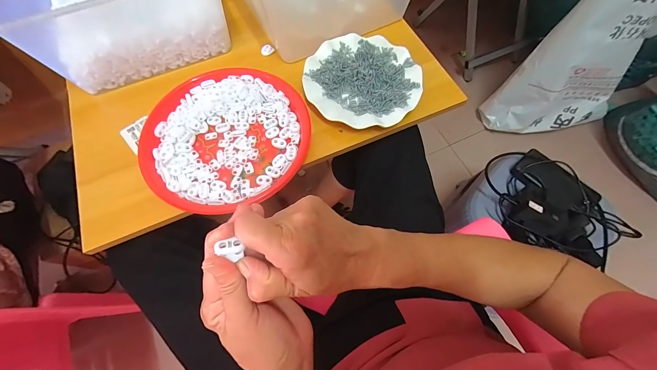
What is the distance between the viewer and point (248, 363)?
215 millimetres

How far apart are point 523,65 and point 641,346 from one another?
0.84 metres

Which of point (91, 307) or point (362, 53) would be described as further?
point (91, 307)

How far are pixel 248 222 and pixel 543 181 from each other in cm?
60.1

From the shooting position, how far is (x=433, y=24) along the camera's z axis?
3.554 ft

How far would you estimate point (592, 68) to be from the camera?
0.74 m

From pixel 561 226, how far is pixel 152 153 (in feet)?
2.24

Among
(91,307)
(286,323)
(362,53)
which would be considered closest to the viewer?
(286,323)

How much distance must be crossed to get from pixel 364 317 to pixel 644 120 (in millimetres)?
933

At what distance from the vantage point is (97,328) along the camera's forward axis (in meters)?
0.76

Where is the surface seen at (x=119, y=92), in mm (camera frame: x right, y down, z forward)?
(-341, -152, 470)

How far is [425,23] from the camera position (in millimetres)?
1115

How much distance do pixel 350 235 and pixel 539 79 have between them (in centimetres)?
85.5

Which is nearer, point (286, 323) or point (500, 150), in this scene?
point (286, 323)

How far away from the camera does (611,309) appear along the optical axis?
8.74 inches

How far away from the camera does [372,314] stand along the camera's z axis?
46.8cm

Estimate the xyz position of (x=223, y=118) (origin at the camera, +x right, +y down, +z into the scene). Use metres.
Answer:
(-0.161, -0.102, 0.440)

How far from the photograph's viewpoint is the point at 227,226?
0.697ft

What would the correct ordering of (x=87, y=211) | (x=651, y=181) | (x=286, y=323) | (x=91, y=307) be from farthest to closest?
(x=651, y=181), (x=91, y=307), (x=87, y=211), (x=286, y=323)

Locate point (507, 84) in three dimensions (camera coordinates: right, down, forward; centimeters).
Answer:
(54.3, -30.6, 87.2)

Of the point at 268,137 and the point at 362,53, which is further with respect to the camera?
the point at 362,53

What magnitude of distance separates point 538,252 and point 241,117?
1.361 ft

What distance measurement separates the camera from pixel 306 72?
45.3 centimetres
